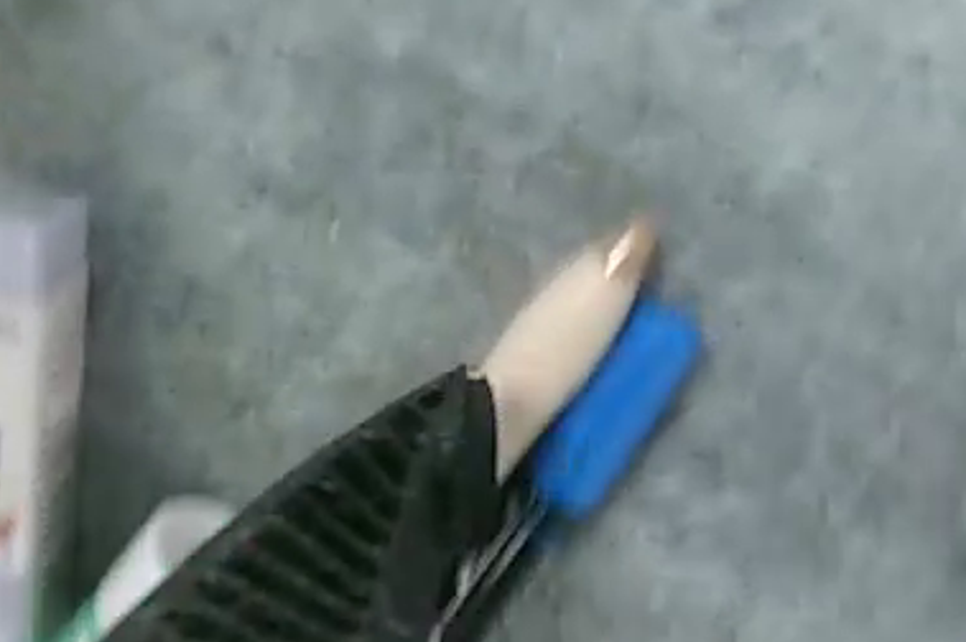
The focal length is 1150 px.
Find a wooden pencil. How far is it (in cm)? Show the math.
Position in the image: (572, 317)
Edge pixels: (520, 307), (596, 363)
Apparent size = √((596 − 520)² + (363 − 307)²) = 94 px
Real size ≈ 1.1 cm
Depth = focal length × real size / apparent size = 1150 × 1.1 / 94 = 13.5 cm
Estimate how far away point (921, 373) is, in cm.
13.7
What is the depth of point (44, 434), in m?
0.131
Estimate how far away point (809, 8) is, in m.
0.124
